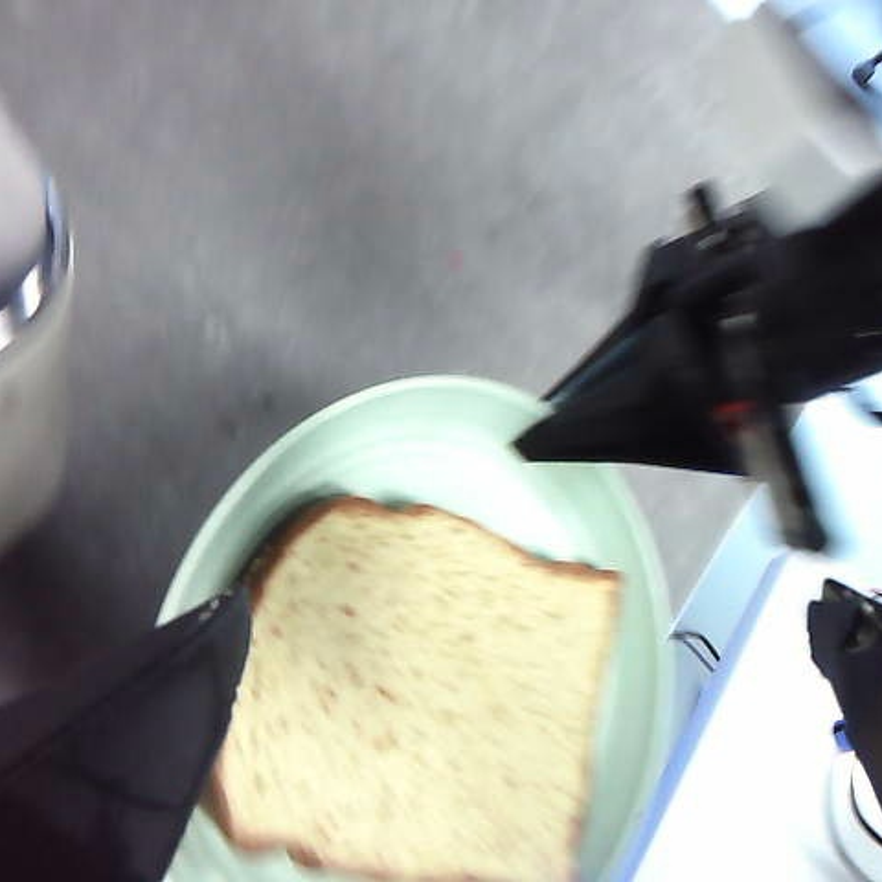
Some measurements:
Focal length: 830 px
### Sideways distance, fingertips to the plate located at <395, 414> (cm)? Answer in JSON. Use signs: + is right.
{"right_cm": -4.6}

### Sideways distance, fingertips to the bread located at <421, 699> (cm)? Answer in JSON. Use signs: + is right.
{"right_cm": -3.5}

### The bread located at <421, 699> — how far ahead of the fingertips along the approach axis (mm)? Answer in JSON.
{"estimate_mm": 99}

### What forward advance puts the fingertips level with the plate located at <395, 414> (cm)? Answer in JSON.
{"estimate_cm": 14.6}

